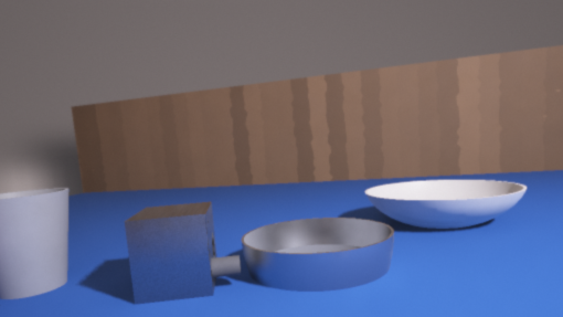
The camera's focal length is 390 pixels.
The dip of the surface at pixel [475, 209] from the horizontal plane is 53°.
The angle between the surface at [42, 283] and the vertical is 8°.
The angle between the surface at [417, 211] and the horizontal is 51°.
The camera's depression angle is 2°.
